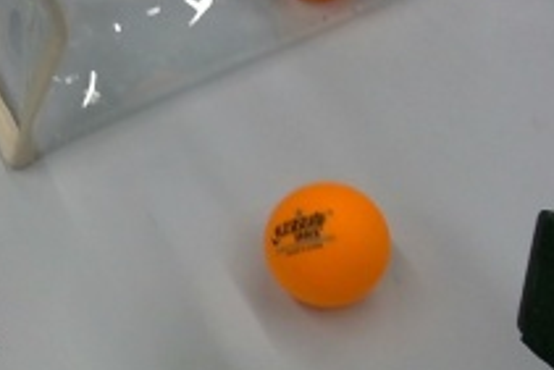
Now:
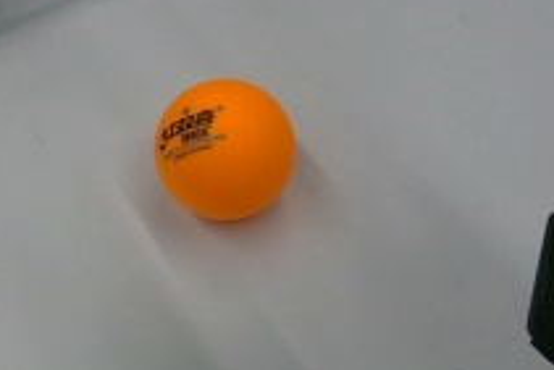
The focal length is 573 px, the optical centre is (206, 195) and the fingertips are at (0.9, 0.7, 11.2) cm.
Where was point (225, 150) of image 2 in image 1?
[333, 249]
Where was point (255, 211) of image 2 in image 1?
[353, 300]
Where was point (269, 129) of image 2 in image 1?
[369, 231]
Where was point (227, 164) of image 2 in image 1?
[333, 260]
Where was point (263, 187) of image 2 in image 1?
[361, 281]
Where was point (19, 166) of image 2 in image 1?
[136, 246]
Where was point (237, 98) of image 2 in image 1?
[343, 202]
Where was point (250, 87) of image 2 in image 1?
[354, 193]
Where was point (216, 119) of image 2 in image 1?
[327, 222]
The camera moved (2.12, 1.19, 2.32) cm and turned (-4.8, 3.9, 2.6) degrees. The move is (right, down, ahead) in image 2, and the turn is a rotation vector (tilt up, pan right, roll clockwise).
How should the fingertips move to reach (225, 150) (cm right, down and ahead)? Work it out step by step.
Same point in image 1: (333, 249)
Lens distortion: small
With the camera's turn undone = (333, 249) rotated by (4.8, -3.9, -2.6) degrees = (293, 196)
Disparity in x = 293 − 225 = 68 px
Pixels from centre = 293 − 206 = 87 px
Depth = (focal length × move right − pixels from centre × move ahead) / disparity = (573 × 2.12 − 87 × 2.32) / 68 = (1214.76 − 201.84) / 68 = 1012.92 / 68 = 14.9 cm
Right of the camera = (x − centre x) × depth / focal length = (225 − 206) × 14.9 / 573 = 0.5 cm
Down from the camera = (y − centre y) × depth / focal length = (150 − 195) × 14.9 / 573 = -1.2 cm
From the fingertips = (right, down, depth) − fingertips = (0.5, -1.2, 14.9) − (0.9, 0.7, 11.2) = (-0.4, -1.9, 3.7) cm
Between the fingers? no
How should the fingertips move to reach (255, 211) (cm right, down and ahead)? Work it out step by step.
Same point in image 1: (353, 300)
Lens distortion: small
With the camera's turn undone = (353, 300) rotated by (4.8, -3.9, -2.6) degrees = (314, 244)
Disparity in x = 314 − 255 = 59 px
Pixels from centre = 314 − 206 = 108 px
Depth = (focal length × move right − pixels from centre × move ahead) / disparity = (573 × 2.12 − 108 × 2.32) / 59 = (1214.76 − 250.56) / 59 = 964.2 / 59 = 16.3 cm
Right of the camera = (x − centre x) × depth / focal length = (255 − 206) × 16.3 / 573 = 1.4 cm
Down from the camera = (y − centre y) × depth / focal length = (211 − 195) × 16.3 / 573 = 0.5 cm
From the fingertips = (right, down, depth) − fingertips = (1.4, 0.5, 16.3) − (0.9, 0.7, 11.2) = (0.5, -0.2, 5.1) cm
Between the fingers? no
